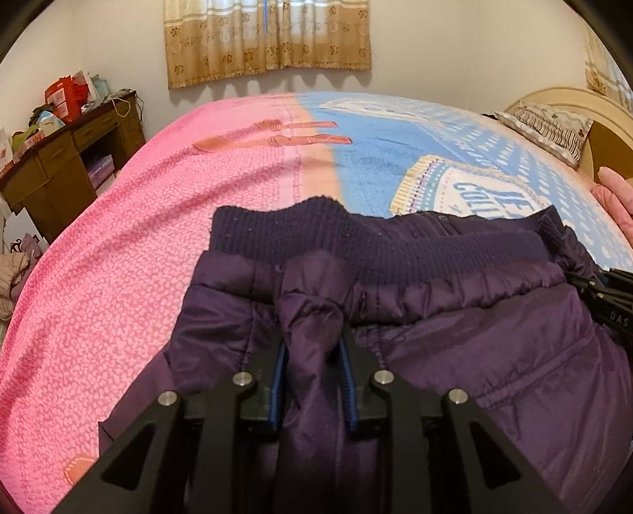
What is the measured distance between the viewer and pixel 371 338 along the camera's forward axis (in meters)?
0.117

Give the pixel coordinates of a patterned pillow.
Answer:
(549, 126)

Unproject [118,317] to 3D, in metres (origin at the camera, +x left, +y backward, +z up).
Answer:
(0.132, -0.124, -0.039)

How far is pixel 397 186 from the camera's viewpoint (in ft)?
0.795

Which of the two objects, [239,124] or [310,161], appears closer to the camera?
[310,161]

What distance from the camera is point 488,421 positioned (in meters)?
0.046

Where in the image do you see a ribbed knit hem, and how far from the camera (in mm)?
(315,232), 130 mm

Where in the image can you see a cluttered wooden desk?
(63, 160)

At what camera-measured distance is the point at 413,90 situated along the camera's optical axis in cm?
145.5

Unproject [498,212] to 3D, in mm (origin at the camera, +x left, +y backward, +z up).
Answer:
(-205, -222, 53)

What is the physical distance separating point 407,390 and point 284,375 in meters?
0.045

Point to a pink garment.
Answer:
[627,203]

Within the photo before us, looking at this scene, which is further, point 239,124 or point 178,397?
point 239,124

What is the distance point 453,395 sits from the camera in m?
0.060

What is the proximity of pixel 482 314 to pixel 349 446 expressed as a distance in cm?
10.7

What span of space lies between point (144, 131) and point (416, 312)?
1910 mm

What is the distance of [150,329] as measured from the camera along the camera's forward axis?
0.123m

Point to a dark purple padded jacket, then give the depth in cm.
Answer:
(477, 358), 10.3 cm

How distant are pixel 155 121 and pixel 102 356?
5.858 ft

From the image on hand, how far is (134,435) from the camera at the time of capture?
0.040m

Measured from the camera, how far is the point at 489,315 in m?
0.121

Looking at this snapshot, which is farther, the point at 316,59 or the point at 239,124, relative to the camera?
the point at 316,59
